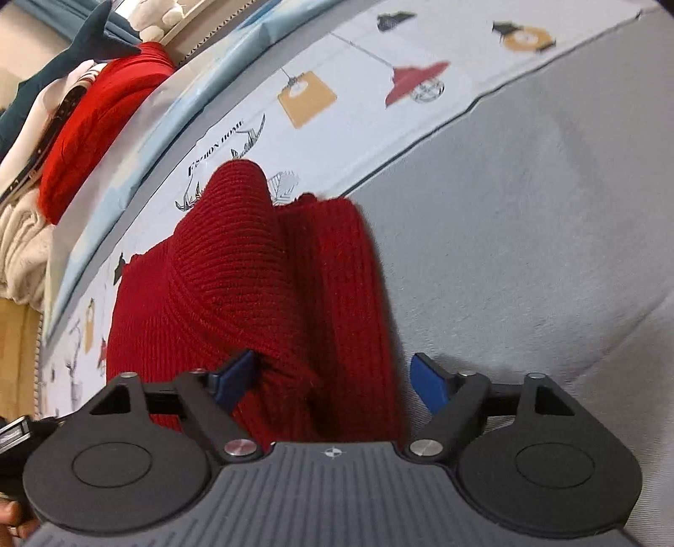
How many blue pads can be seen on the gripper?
Two blue pads can be seen on the gripper.
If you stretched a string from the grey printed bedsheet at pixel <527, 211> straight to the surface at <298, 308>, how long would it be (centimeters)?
15.7 centimetres
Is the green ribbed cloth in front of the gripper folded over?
The ribbed cloth in front of the gripper is red, not green, and it is folded over.
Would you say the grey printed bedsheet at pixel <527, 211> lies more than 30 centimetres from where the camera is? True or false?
False
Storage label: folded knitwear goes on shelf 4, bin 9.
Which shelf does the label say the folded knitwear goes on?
The label says it goes on shelf 4.
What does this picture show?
A black and grey gripper is over a bed-like surface with a folded red ribbed cloth on a grey sheet with a printed white border, and more fabrics and soft items are in the background.
